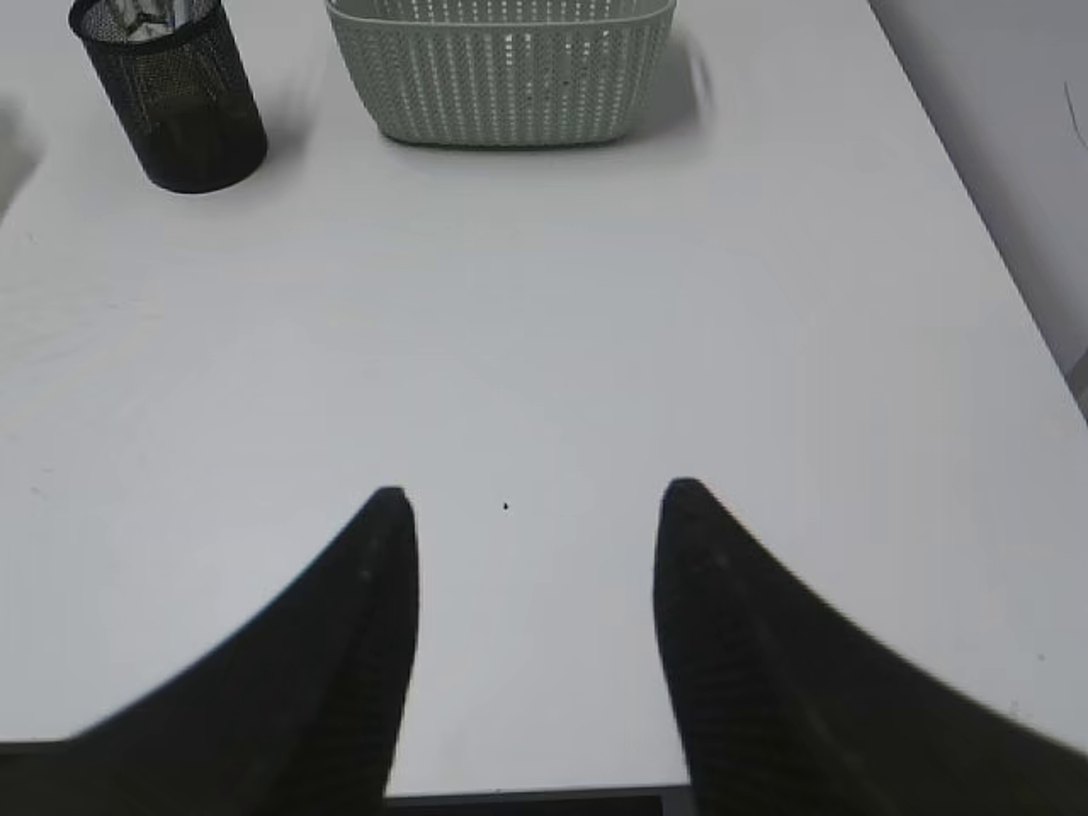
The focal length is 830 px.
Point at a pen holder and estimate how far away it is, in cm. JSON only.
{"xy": [169, 89], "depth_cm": 46.5}
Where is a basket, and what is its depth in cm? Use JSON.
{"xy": [504, 68], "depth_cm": 47.7}
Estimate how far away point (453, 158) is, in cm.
53.0
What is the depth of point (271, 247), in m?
0.482
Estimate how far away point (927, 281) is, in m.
0.457
